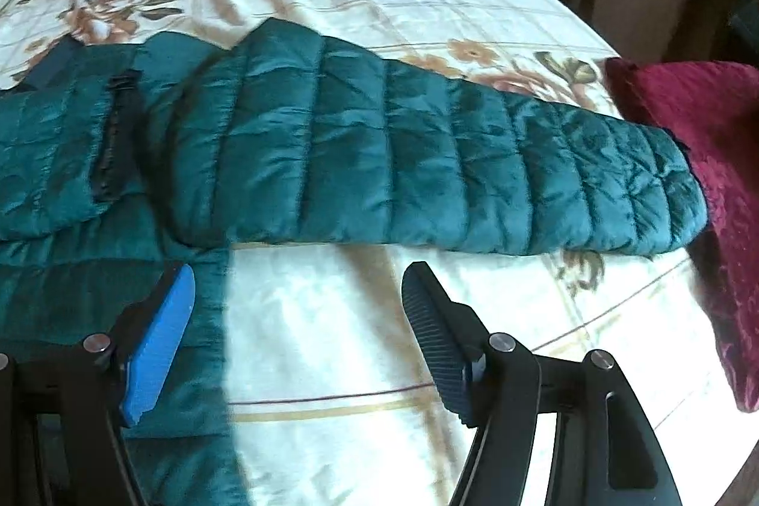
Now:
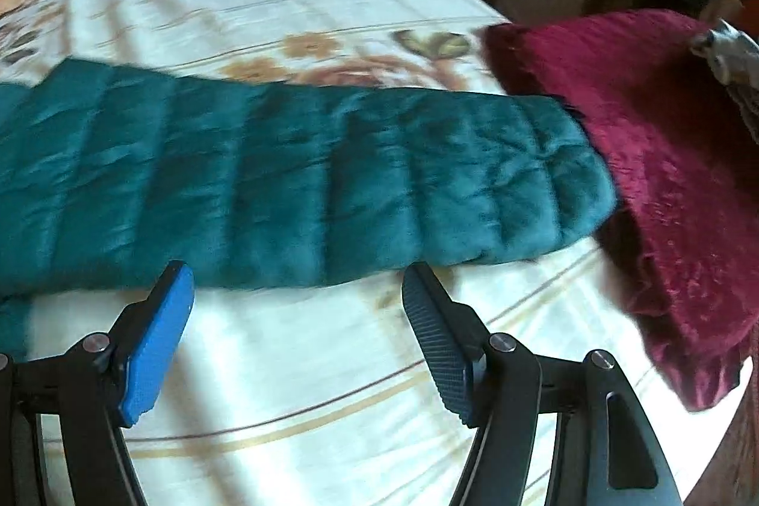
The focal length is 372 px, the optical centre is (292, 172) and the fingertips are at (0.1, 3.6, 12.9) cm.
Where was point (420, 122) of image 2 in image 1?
[579, 133]
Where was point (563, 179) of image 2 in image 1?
[674, 195]
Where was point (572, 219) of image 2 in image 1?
[679, 228]
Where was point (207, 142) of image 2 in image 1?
[427, 122]
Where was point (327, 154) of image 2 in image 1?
[519, 148]
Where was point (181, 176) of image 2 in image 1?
[415, 149]
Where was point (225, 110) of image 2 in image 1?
[433, 96]
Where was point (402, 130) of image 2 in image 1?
[568, 138]
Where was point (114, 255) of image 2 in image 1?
[374, 211]
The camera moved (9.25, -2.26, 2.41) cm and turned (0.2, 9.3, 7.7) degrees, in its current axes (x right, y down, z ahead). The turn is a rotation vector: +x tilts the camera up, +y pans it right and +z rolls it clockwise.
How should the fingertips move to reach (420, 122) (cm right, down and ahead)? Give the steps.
Same point in image 1: (579, 133)
Lens distortion: too large to triangulate
Depth: about 22.7 cm
Right of the camera: about 8.2 cm
Down from the camera: about -3.2 cm
From the fingertips = (right, down, depth) - fingertips = (8.2, -3.2, 22.7) - (0.1, 3.6, 12.9) = (8.1, -6.8, 9.8) cm
Would the fingertips close on that exact spot? no
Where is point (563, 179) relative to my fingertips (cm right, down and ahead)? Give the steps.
Same point in image 1: (674, 195)
Lens distortion: too large to triangulate
Depth: about 19.0 cm
Right of the camera: about 17.2 cm
Down from the camera: about 0.4 cm
From the fingertips = (right, down, depth) - fingertips = (17.2, 0.4, 19.0) - (0.1, 3.6, 12.9) = (17.1, -3.2, 6.1) cm
Would the fingertips close on that exact spot? no
